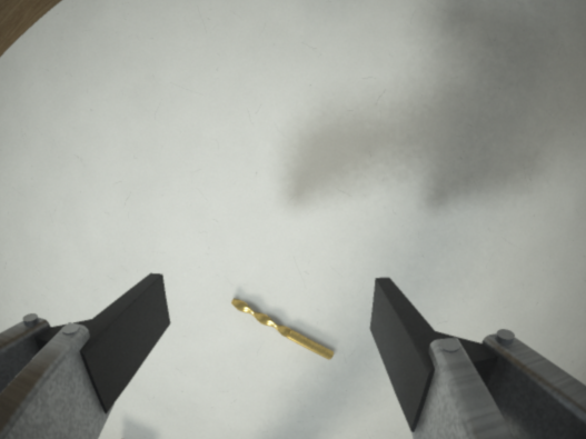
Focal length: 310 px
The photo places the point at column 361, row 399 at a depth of 22 centimetres.
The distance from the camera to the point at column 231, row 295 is 21 centimetres.
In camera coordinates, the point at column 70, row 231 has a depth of 20 centimetres.
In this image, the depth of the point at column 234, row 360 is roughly 22 centimetres.
